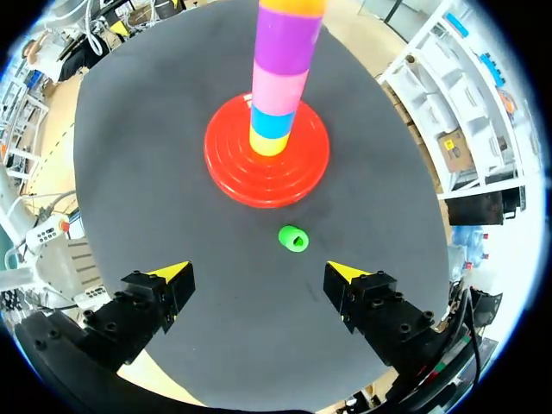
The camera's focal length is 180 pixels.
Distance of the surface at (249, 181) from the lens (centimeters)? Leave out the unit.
21.5
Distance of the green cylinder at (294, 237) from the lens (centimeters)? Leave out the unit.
18.1
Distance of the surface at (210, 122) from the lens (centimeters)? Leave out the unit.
22.4
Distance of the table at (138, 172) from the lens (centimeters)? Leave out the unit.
23.4
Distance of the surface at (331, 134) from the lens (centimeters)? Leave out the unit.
25.0
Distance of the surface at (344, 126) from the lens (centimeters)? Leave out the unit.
25.2
